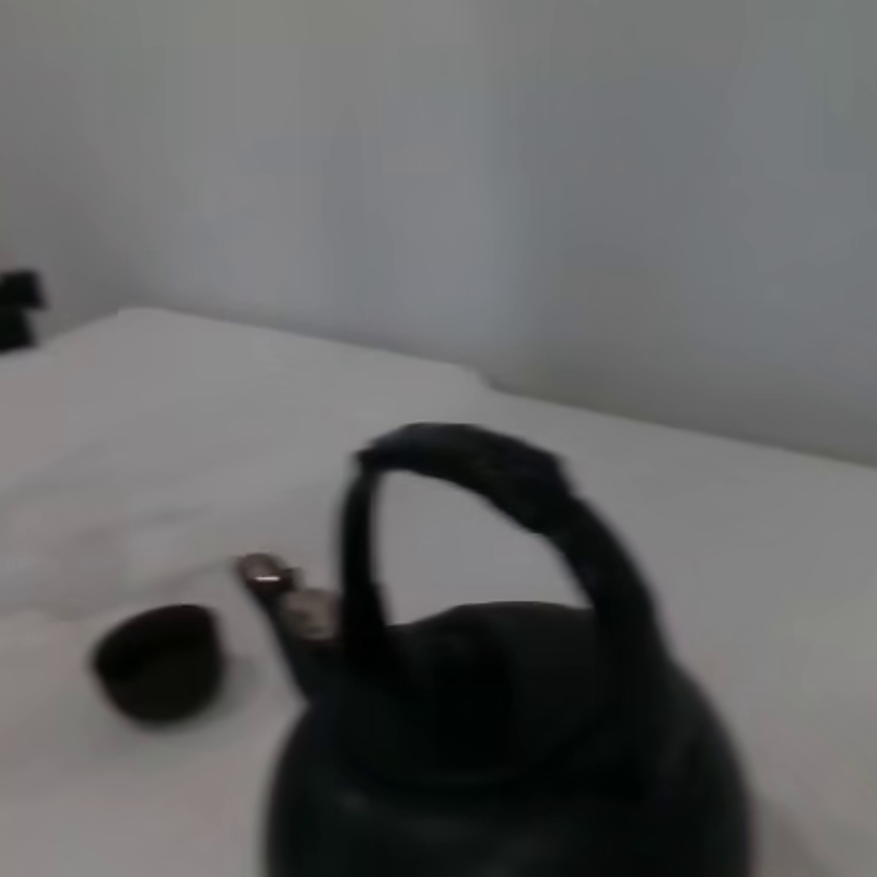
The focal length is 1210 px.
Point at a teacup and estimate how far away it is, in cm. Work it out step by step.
Position in the image: (158, 664)
Opposite edges: (147, 613), (172, 722)
Span in pixels = sqrt((172 - 147)^2 + (722 - 613)^2) = 112 px
Real span: about 4.6 cm
Depth = focal length * real span / span in pixels = 1210 * 4.6 / 112 = 49.7 cm
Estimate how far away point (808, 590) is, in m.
0.510
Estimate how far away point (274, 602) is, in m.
0.382
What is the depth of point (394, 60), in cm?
74.5
